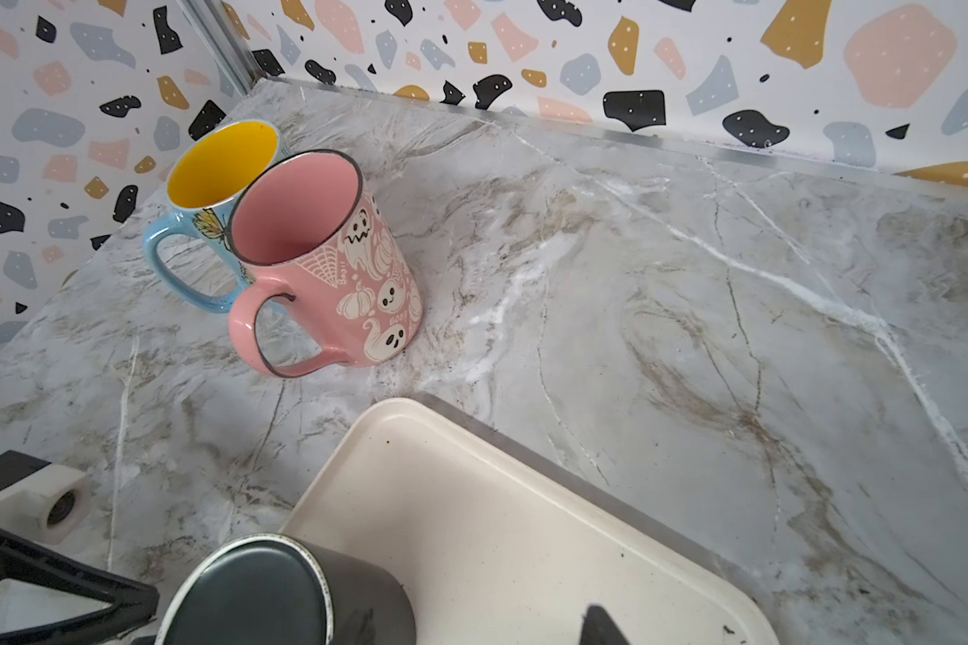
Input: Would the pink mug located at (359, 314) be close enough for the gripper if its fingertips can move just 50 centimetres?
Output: yes
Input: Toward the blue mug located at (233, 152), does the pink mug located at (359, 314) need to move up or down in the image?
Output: up
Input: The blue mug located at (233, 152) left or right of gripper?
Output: left
